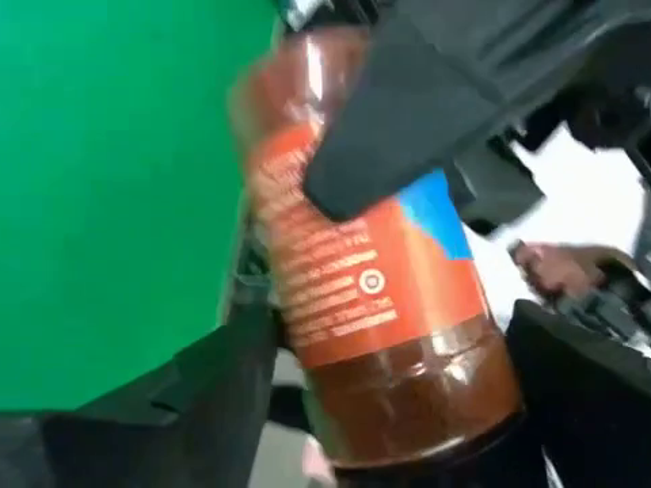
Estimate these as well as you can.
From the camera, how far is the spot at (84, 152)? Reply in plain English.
The spot at (84, 152) appears at a camera distance of 33.6 cm.
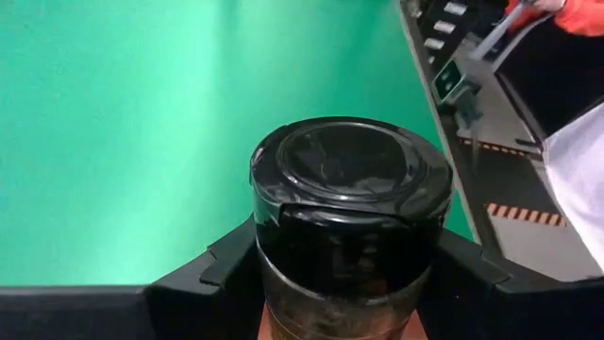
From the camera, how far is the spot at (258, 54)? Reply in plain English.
The spot at (258, 54) appears at a camera distance of 34.0 cm.
